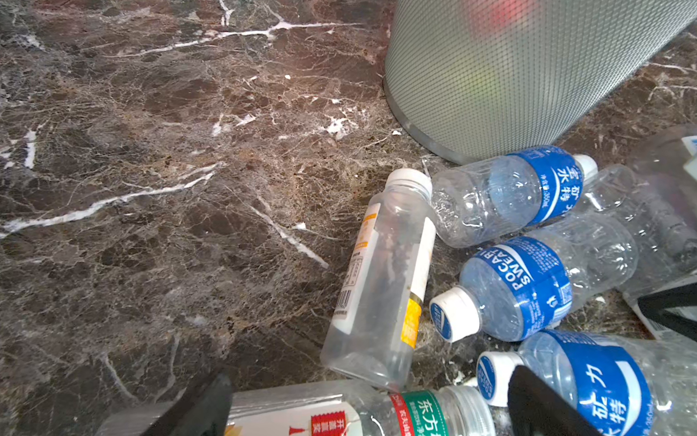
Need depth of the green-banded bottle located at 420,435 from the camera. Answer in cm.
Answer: Somewhere near 16.6 cm.
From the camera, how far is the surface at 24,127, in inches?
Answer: It's roughly 11.2 in from the lens.
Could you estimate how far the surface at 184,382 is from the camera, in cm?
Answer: Estimated at 21.2 cm.
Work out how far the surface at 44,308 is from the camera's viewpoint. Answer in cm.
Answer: 22.5 cm or so.
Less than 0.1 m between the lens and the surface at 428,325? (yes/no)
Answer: No
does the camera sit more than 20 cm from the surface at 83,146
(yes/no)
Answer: Yes
